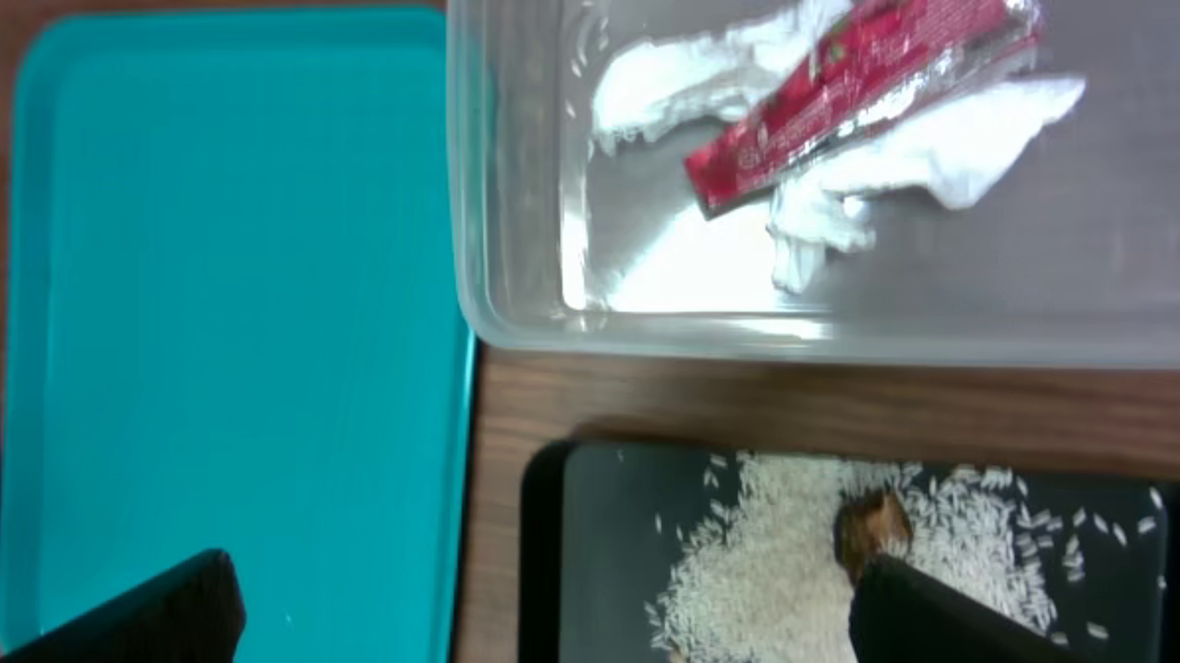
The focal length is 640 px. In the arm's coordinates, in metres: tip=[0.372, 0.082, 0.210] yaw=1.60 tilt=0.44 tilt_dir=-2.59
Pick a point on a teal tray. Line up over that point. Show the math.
Teal tray: at (243, 342)
Where the gripper would land: (651, 405)
Offset right in the picture ~ -0.227 m
Offset up in the picture ~ 0.028 m
Picture right, in the arm's axes = (cos(yaw), sin(yaw)) = (cos(1.60), sin(1.60)) = (-0.029, 1.000)
Picture up, in the arm's axes = (-sin(yaw), cos(yaw)) = (-1.000, -0.029)
Move = offset right * picture right + offset up * picture up = -0.227 * (-0.029, 1.000) + 0.028 * (-1.000, -0.029) = (-0.021, -0.228) m
Goal = tip + move = (0.372, 0.082) + (-0.021, -0.228) = (0.351, -0.146) m
Length of the move = sqrt((-0.021)**2 + (-0.228)**2) = 0.229 m
Already lined up (within 0.02 m)? 0.229 >= 0.02, so no
